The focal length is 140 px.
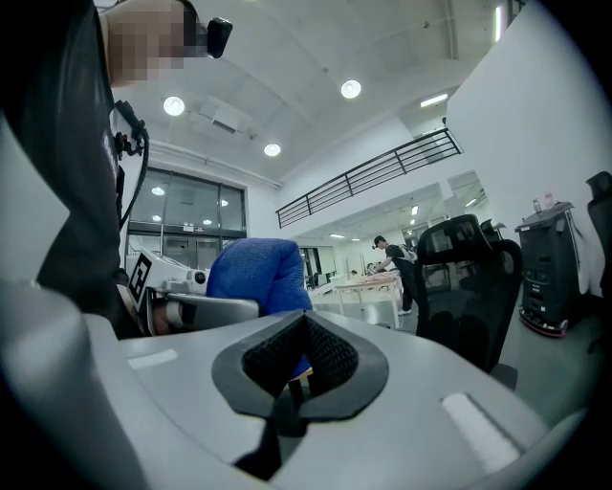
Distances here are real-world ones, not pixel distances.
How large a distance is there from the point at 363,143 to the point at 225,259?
196.20 inches

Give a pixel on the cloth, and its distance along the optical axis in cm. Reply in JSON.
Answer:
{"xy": [253, 277], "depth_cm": 12.5}

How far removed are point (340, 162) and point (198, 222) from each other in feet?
15.74

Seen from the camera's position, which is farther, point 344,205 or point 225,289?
point 344,205

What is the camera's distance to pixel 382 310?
2.67 meters

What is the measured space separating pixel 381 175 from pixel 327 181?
168.4 centimetres

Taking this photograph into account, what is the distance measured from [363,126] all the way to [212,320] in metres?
5.35

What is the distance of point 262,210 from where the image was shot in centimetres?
533.4

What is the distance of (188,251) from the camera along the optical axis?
337.5 cm

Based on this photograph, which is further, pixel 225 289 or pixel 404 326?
pixel 404 326

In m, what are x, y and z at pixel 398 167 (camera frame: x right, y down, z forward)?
(2.340, -1.816, 3.104)

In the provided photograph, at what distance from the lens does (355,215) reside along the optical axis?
400.9cm

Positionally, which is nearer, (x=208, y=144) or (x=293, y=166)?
(x=208, y=144)

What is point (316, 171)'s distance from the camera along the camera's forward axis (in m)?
4.77

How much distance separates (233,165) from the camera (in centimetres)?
428.9

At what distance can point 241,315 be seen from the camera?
10.8cm

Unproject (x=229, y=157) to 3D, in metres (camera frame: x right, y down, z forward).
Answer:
(-2.601, -2.771, 4.179)

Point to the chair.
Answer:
(468, 286)

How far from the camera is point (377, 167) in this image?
346.9 centimetres
